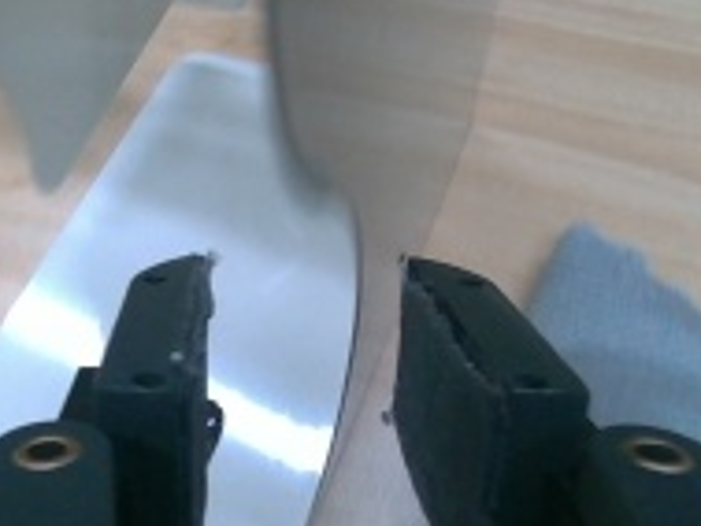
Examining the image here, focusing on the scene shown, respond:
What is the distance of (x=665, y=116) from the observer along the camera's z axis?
0.751 ft

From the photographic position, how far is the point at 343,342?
18.5 cm

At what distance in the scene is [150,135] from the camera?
222 millimetres

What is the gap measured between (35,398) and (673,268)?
0.494ft

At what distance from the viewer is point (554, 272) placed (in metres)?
0.18

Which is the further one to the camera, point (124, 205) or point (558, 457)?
point (124, 205)

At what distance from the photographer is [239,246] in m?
0.20

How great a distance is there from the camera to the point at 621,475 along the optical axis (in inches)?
2.77

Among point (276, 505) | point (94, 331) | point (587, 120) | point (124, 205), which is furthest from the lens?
point (587, 120)

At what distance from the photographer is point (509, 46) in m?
0.24

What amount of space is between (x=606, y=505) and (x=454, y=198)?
0.481ft

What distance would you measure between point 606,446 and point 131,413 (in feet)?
0.14

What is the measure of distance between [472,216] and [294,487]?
83mm

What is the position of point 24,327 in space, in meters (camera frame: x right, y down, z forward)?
(-0.078, 0.015, 0.184)

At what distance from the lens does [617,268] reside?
7.11 inches

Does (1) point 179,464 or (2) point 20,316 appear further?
(2) point 20,316

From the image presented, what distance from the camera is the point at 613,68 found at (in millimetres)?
240

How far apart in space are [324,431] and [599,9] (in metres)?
0.16

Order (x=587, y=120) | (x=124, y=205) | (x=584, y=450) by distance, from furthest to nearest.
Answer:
(x=587, y=120) → (x=124, y=205) → (x=584, y=450)

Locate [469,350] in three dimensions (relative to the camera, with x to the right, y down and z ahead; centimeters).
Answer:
(1.2, 0.9, 8.6)

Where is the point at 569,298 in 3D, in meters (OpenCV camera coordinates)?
(0.044, 0.007, 0.173)

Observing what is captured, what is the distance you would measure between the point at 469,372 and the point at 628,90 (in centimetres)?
17.4

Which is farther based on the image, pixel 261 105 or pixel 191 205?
pixel 261 105
